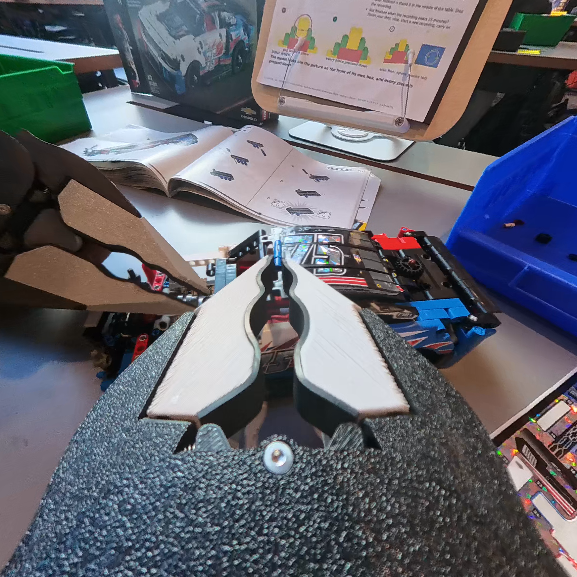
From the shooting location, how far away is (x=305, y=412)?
76 millimetres

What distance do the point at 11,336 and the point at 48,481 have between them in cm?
12.8

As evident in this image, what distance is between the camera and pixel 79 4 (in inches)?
86.88

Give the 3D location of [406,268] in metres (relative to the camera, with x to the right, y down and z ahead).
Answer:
(0.085, -0.015, 0.197)

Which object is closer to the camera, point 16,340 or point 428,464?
point 428,464

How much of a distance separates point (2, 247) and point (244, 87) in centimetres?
56.8

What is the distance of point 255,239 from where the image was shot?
0.20 meters

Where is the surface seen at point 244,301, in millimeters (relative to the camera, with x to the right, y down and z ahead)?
(-17, 5, 100)

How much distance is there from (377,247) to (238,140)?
1.022ft

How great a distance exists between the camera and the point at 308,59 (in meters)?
0.42

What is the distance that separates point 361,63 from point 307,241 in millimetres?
376

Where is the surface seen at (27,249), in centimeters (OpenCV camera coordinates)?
(-14.6, -2.2, 14.4)

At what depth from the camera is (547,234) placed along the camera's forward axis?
32.3 centimetres

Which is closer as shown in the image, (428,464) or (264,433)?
(428,464)

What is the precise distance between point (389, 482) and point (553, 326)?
29.0 cm

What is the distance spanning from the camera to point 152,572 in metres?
0.04

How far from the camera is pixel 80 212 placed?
0.15m

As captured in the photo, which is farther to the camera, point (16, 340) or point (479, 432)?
point (16, 340)

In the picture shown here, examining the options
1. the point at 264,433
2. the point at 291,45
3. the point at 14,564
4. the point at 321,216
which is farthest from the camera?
the point at 291,45

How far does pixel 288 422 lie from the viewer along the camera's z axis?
17.8cm

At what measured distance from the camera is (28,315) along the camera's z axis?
22.5 centimetres

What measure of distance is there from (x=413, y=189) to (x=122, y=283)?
40.7cm

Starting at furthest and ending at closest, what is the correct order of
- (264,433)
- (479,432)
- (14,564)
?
(264,433) > (479,432) > (14,564)
